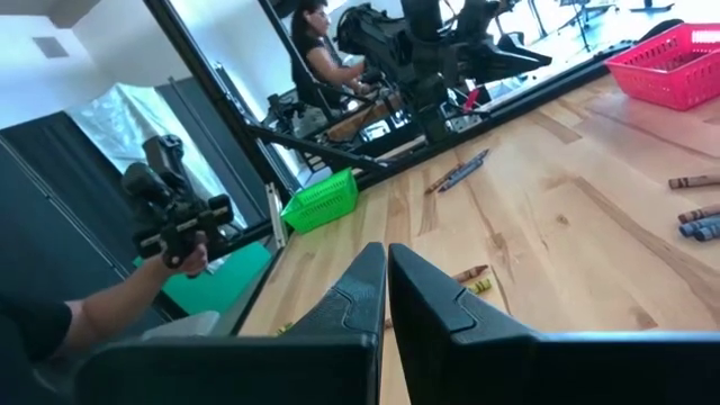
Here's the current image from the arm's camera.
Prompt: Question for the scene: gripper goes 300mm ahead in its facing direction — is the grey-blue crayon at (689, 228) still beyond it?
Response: Nope.

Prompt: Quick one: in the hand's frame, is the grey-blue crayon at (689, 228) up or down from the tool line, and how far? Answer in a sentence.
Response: Move 65mm down.

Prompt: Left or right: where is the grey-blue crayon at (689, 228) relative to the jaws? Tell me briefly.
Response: Right for the grey-blue crayon at (689, 228).

